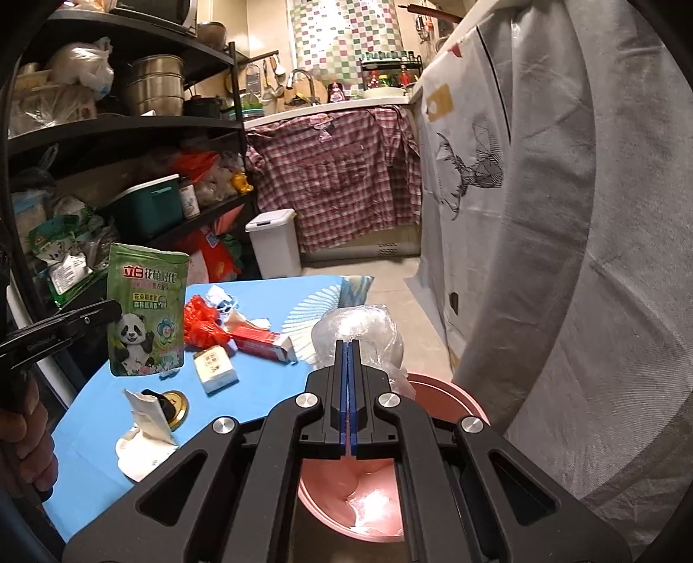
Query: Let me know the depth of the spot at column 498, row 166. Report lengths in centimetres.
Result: 32.1cm
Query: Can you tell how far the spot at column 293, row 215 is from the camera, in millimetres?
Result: 1229mm
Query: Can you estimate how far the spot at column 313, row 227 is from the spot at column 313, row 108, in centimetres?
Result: 59.2cm
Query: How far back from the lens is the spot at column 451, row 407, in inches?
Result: 12.9in
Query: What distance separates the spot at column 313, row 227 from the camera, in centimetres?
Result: 128.6cm
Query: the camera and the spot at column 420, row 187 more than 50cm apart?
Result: yes
